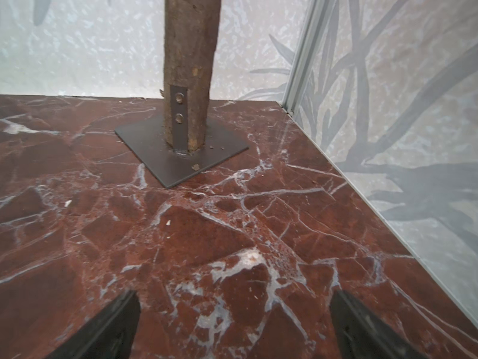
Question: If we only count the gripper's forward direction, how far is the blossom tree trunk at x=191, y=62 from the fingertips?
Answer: 18.6 cm

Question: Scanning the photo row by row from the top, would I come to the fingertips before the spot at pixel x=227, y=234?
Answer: no

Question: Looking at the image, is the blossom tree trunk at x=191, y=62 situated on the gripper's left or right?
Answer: left

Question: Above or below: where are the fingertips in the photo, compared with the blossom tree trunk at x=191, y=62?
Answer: below

